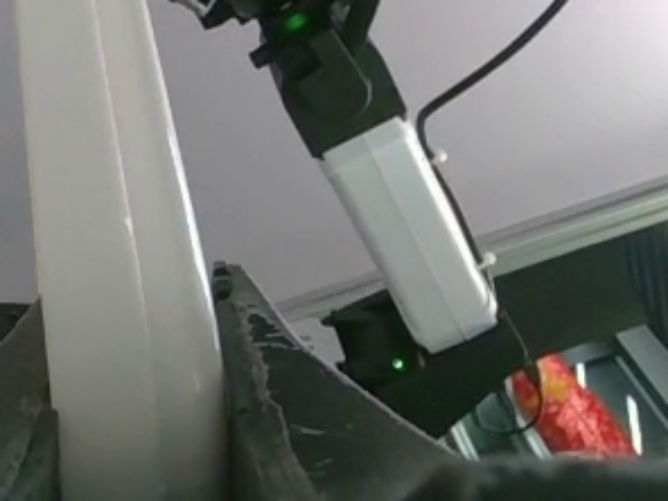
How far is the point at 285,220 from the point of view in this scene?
978mm

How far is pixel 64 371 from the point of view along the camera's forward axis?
9.5 cm

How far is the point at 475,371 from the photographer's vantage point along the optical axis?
2.096ft

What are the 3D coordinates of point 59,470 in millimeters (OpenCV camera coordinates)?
(-26, 21, 91)

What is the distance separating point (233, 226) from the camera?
0.97m

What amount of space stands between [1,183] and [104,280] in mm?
840

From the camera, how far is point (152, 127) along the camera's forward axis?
10.9 centimetres

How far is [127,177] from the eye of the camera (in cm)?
10.5

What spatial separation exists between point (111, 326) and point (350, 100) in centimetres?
41.0

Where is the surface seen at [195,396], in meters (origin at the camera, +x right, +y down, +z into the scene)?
(-0.014, 0.015, 0.099)

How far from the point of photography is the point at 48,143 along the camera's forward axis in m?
0.10

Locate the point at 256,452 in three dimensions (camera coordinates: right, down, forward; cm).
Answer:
(-0.7, 1.6, 8.1)

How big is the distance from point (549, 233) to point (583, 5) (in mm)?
241

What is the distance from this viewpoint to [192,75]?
871 millimetres

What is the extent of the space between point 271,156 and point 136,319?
844mm

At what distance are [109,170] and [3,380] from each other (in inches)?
0.99

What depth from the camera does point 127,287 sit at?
10.0 cm
